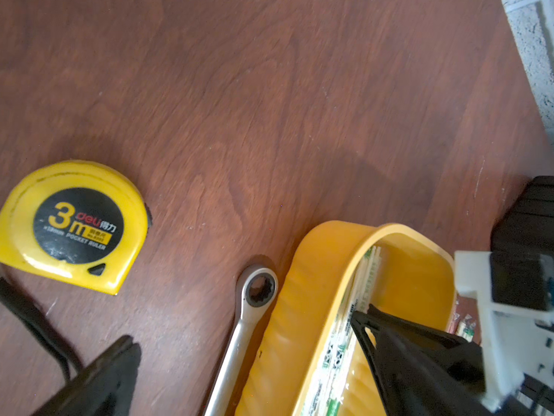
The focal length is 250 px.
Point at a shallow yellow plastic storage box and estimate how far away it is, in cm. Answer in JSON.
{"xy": [415, 293], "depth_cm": 23.6}
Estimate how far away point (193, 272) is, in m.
0.174
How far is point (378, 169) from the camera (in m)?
0.255
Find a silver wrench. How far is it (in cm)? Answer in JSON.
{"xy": [257, 283], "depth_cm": 19.8}
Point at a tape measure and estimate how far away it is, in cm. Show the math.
Pixel: (70, 227)
Edges: (52, 278), (92, 162)
Apparent span = √((92 - 52)² + (278 - 162)²) = 123 px
Actual span ≈ 5.3 cm
Distance = focal length · actual span / apparent span = 250 · 5.3 / 123 = 10.8 cm
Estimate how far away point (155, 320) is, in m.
0.166
